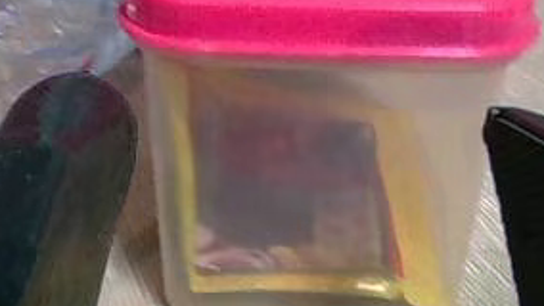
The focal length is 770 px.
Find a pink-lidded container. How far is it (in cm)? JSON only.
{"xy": [326, 90], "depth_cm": 12.8}
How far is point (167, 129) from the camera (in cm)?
13.4
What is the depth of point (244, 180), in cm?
13.8
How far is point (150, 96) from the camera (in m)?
0.134
